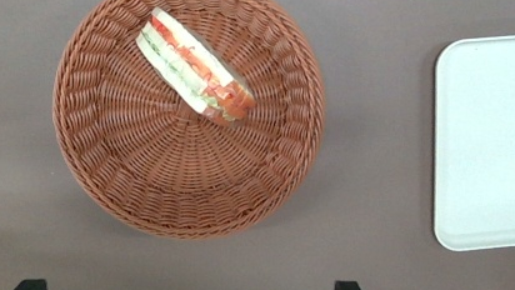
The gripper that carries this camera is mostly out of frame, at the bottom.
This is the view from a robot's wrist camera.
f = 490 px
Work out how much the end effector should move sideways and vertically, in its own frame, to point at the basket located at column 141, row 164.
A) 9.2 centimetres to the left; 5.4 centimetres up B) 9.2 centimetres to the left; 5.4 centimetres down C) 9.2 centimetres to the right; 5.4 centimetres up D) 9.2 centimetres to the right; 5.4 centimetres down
B)
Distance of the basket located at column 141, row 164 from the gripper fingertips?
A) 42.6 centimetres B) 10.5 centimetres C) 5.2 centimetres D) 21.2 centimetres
A)
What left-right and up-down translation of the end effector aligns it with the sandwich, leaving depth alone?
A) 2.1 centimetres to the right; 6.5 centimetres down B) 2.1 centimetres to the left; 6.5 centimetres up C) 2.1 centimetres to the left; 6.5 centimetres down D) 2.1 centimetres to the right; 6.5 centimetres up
B)
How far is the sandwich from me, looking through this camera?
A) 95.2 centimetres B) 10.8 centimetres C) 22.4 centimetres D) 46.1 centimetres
D)
